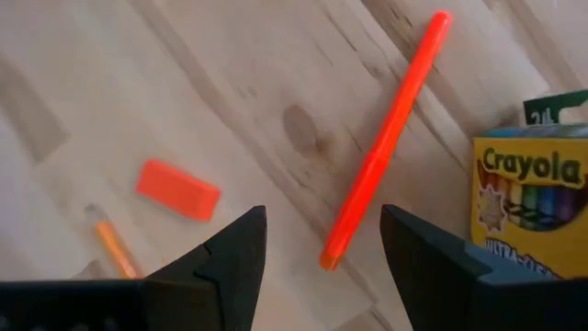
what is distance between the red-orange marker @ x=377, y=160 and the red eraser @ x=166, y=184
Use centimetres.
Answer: 12 centimetres
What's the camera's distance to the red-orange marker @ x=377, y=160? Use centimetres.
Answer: 15 centimetres
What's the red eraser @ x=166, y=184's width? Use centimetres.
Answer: 2 centimetres
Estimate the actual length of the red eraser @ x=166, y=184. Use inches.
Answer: 2 inches
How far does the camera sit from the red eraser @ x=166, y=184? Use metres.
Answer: 0.17 metres
